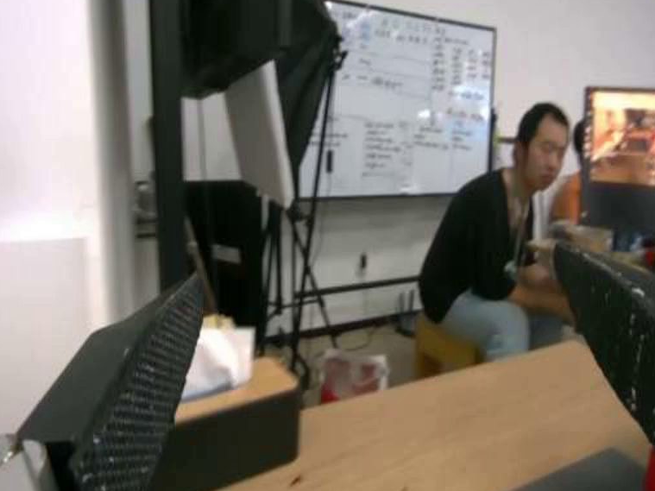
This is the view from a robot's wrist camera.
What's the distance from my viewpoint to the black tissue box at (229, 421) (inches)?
Roughly 20.2 in from the viewpoint.
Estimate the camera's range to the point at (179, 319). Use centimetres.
The point at (179, 319) sits about 10.5 cm away.
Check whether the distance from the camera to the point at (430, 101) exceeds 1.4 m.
Yep
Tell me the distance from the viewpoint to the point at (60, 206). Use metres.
Estimated at 0.472 m.
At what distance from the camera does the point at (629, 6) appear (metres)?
Around 3.179 m.
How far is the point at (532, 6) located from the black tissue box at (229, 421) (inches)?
It comes to 126.9 in.
